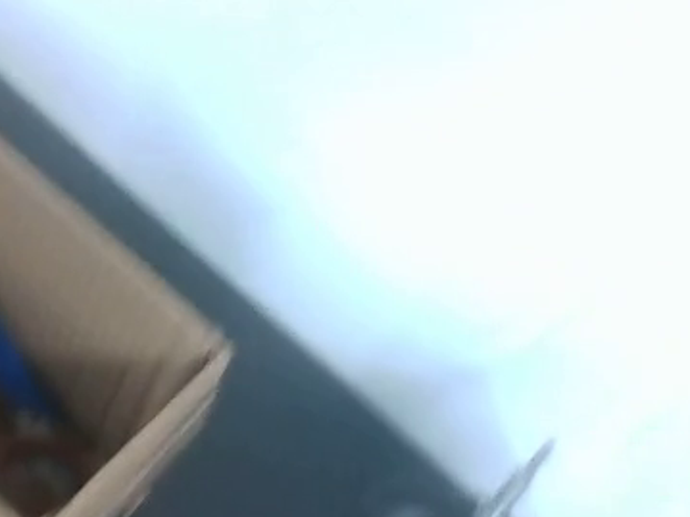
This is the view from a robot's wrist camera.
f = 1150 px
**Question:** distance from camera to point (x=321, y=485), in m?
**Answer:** Around 0.646 m.

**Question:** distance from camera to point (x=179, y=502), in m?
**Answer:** Around 0.606 m.

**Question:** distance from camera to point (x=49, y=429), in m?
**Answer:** Around 0.601 m.

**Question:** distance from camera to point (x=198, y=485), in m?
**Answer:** Around 0.617 m.

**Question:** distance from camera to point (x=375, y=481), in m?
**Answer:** Around 0.662 m.

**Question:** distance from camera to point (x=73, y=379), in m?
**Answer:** Around 0.592 m.

